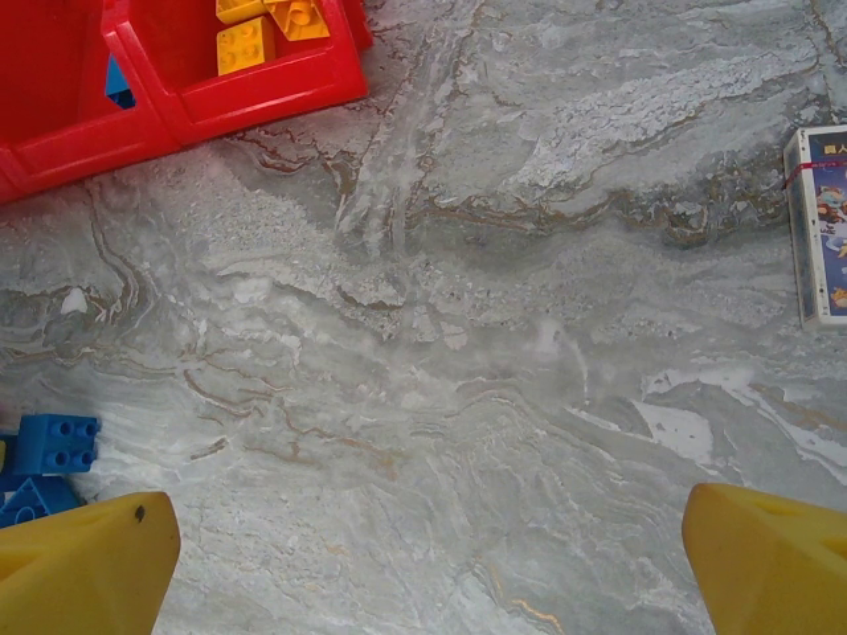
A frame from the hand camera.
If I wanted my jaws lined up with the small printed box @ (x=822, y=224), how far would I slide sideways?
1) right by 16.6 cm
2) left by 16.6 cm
1
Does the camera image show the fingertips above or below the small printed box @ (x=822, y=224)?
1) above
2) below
2
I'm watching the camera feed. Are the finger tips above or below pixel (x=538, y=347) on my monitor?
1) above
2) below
2
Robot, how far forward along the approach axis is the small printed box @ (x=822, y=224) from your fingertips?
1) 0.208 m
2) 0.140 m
2
